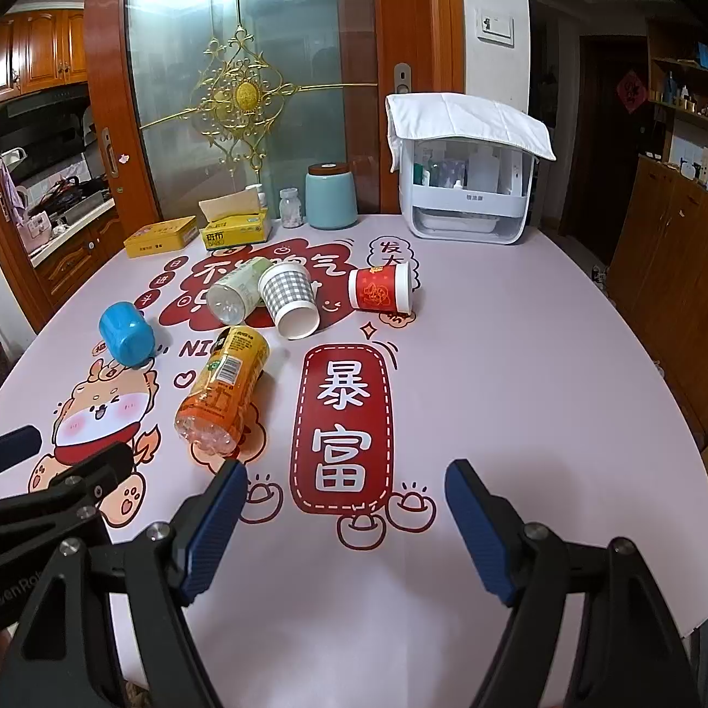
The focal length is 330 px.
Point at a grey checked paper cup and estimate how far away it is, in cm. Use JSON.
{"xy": [285, 286], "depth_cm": 39.0}
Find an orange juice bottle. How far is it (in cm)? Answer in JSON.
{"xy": [209, 419], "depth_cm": 26.0}
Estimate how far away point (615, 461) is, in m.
0.264
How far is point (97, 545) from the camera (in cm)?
6.8
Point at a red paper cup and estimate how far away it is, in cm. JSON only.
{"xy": [382, 288], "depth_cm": 40.1}
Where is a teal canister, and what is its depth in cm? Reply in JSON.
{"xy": [331, 197], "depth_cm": 60.6}
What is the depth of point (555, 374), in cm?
35.4
